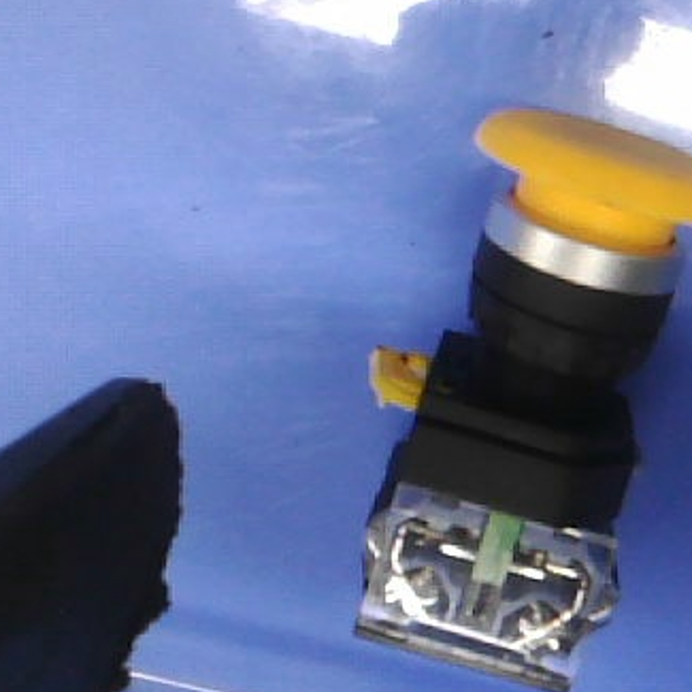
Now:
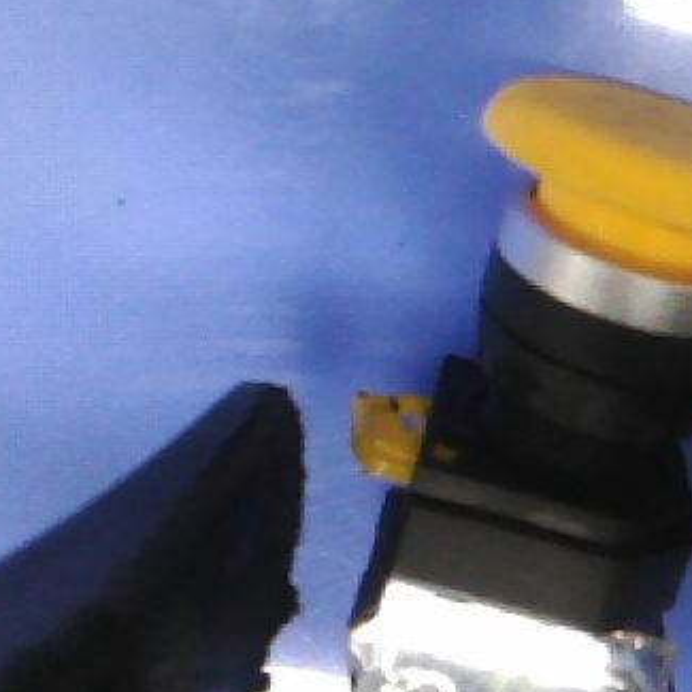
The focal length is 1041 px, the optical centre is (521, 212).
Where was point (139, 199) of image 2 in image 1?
[209, 206]
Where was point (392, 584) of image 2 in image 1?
[401, 488]
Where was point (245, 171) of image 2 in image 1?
[293, 185]
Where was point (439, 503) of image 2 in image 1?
[439, 423]
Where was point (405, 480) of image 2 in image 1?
[413, 405]
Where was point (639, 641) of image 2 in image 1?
[589, 537]
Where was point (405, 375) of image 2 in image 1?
[413, 339]
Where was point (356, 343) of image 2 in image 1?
[374, 323]
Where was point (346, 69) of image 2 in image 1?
[372, 107]
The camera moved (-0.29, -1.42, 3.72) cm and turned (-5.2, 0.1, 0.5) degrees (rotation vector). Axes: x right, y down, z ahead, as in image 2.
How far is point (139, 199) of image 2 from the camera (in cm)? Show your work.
Match in image 1: (209, 206)
Lens distortion: small
With the camera's turn undone = (209, 206) rotated by (5.2, -0.1, -0.5) degrees = (205, 114)
Shift in y = 114 - 199 = -85 px
Pixels from centre = 114 - 212 = -98 px
Depth = (focal length × move down - pixels from centre × move ahead) / shift = (1041 × (-1.42) - (-98) × 3.72) / (-85) = (-1478.22 - (-364.56)) / (-85) = -1113.66 / (-85) = 13.1 cm
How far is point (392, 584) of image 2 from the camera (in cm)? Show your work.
Match in image 1: (401, 488)
Lens distortion: small
With the camera's turn undone = (401, 488) rotated by (5.2, -0.1, -0.5) degrees = (403, 390)
Shift in y = 390 - 584 = -194 px
Pixels from centre = 390 - 212 = 178 px
Depth = (focal length × move down - pixels from centre × move ahead) / shift = (1041 × (-1.42) - 178 × 3.72) / (-194) = (-1478.22 - 662.16) / (-194) = -2140.38 / (-194) = 11.0 cm
